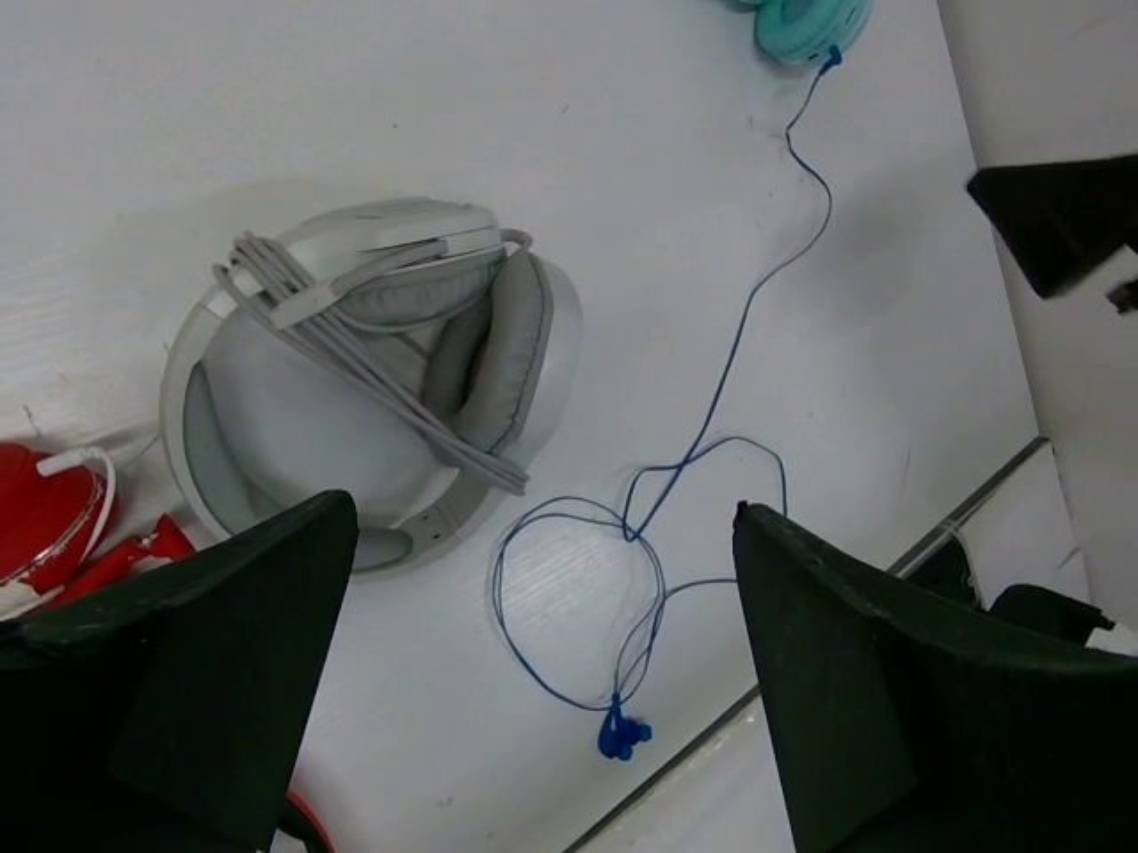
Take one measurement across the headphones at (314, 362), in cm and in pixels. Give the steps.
Actual size ≈ 16.8 cm
Endpoints: (182, 330), (557, 422)
Size in the image = sqrt((557 - 182)^2 + (422 - 330)^2) = 386 px
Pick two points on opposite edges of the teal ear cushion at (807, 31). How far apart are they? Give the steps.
Actual size ≈ 7.4 cm
Endpoints: (756, 31), (861, 31)
Size in the image = 861 - 756 = 105 px
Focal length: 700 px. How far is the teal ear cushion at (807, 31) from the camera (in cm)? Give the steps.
Depth = focal length * actual size / size in the image = 700 * 7.4 / 105 = 49.3 cm
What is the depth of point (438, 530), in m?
0.369
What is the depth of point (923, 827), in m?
0.075
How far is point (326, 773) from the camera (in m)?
0.380
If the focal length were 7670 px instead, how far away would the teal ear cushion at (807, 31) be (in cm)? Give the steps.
Depth = focal length * actual size / size in the image = 7670 * 7.4 / 105 = 540.6 cm
